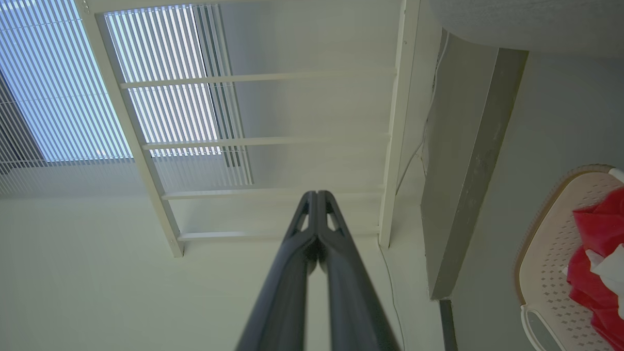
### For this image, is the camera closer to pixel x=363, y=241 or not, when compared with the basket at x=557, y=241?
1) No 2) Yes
1)

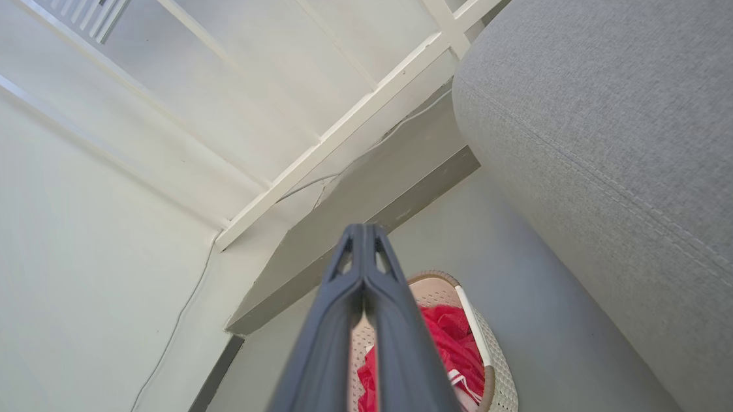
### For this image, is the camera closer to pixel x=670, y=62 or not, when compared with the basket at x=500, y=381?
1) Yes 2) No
1)

